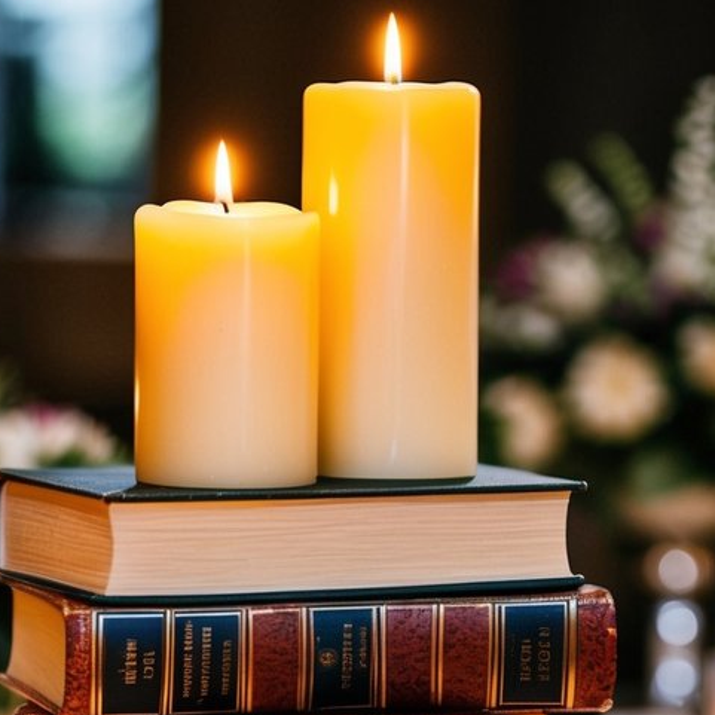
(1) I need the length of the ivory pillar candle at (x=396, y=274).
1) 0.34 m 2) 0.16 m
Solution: 2) 0.16 m
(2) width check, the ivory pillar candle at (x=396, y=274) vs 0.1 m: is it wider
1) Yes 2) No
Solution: 2) No
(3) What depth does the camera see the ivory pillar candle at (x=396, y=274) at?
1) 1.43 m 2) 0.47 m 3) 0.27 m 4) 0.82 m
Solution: 1) 1.43 m
